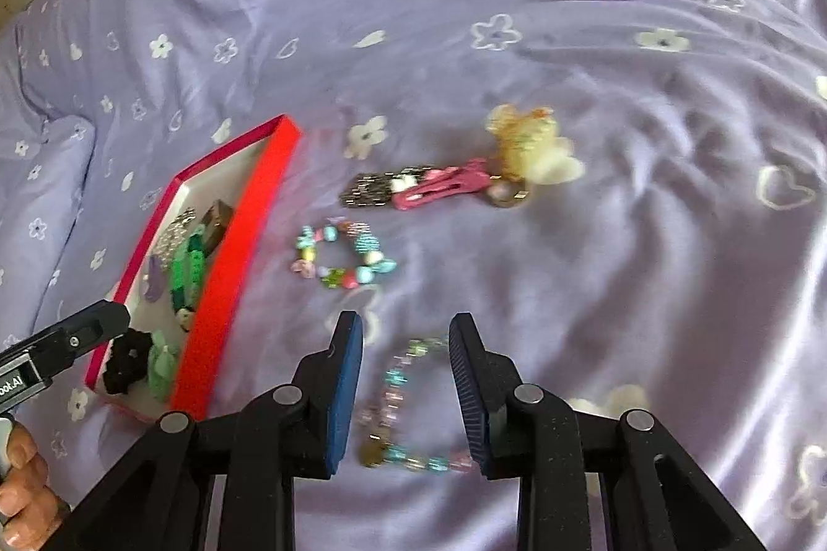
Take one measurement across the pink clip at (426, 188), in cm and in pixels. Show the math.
Physical size ≈ 5.9 cm
Edge pixels: (391, 198), (486, 172)
Size in the image = √((486 − 391)² + (198 − 172)²) = 98 px
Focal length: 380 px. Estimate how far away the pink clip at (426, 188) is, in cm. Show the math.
Depth = focal length × physical size ÷ size in the image = 380 × 5.9 ÷ 98 = 22.9 cm
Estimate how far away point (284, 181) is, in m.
0.32
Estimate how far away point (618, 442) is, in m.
0.06
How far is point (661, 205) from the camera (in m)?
0.15
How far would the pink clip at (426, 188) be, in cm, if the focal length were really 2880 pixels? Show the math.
Depth = focal length × physical size ÷ size in the image = 2880 × 5.9 ÷ 98 = 173.4 cm
